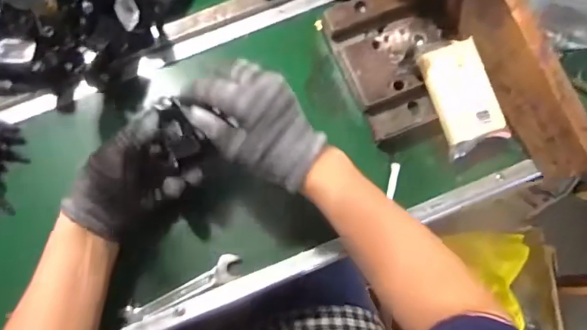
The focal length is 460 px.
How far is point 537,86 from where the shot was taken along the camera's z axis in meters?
0.447

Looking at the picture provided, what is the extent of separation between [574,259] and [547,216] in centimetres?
14.5

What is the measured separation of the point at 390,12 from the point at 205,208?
285 millimetres

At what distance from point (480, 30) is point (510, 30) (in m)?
0.044

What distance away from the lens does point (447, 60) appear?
0.483 meters

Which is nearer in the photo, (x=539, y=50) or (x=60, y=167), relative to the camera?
(x=539, y=50)

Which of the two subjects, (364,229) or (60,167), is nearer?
(364,229)

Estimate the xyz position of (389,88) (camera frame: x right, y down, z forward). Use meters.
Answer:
(0.096, -0.075, 0.492)

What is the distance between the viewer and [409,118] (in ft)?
1.651

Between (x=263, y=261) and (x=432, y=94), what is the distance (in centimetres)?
23.8

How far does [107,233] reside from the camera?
1.281 feet

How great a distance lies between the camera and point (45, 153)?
47.7 centimetres

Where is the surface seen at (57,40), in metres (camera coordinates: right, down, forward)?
(-0.251, -0.130, 0.481)

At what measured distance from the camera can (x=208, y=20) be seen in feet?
1.694

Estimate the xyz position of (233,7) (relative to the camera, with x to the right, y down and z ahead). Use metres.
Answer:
(-0.067, -0.169, 0.517)

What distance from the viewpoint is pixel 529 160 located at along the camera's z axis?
19.58 inches

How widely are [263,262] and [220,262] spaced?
0.044 m

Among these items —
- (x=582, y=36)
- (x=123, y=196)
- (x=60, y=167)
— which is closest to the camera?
(x=123, y=196)

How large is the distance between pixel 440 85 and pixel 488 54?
0.062 meters

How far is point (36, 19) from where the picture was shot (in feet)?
1.518

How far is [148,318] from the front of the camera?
427 millimetres

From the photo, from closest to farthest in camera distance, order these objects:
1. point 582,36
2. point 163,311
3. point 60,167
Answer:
point 163,311 < point 60,167 < point 582,36
